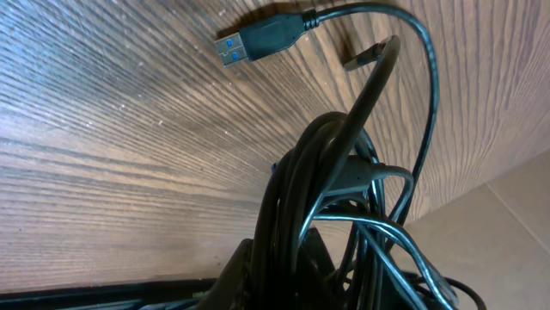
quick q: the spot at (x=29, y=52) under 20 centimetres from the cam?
yes

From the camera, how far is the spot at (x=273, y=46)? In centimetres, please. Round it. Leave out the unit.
14

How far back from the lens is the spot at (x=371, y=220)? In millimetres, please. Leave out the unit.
125

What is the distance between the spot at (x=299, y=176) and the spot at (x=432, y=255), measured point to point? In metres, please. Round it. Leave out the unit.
0.83

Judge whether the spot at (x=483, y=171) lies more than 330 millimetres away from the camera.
yes

